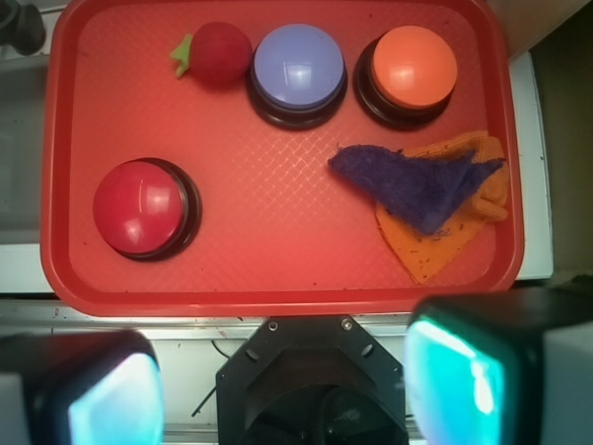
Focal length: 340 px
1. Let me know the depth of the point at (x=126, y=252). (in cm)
25.8 cm
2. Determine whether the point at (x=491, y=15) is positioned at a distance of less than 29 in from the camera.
yes
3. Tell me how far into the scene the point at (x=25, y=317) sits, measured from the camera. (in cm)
27.8 cm
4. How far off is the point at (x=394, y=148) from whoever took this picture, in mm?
300 mm
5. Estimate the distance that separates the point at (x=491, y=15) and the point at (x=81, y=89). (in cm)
39.1 cm
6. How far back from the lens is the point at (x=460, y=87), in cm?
31.0 cm
